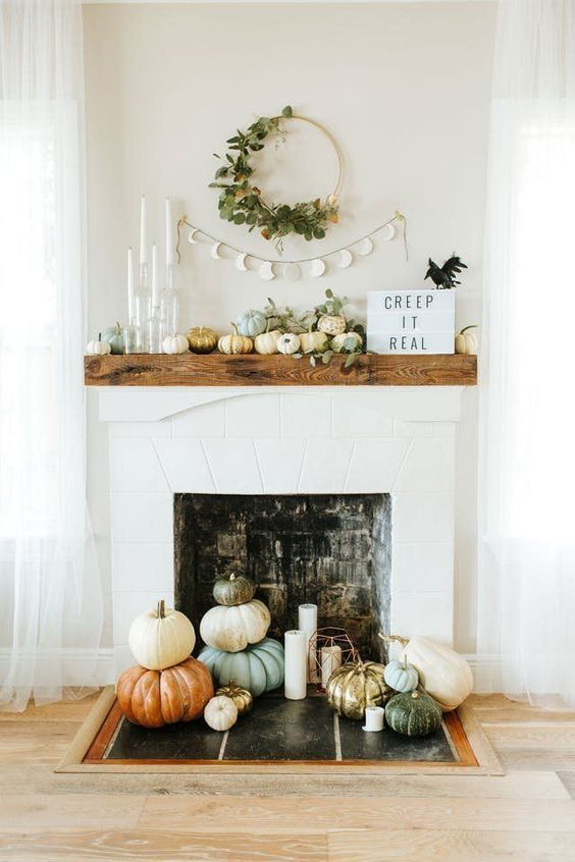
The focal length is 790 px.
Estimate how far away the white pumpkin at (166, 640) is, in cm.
266.2
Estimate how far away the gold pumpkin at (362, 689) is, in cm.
272.3
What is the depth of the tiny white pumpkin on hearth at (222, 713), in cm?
263.3
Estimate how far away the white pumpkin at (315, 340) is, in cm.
276.4
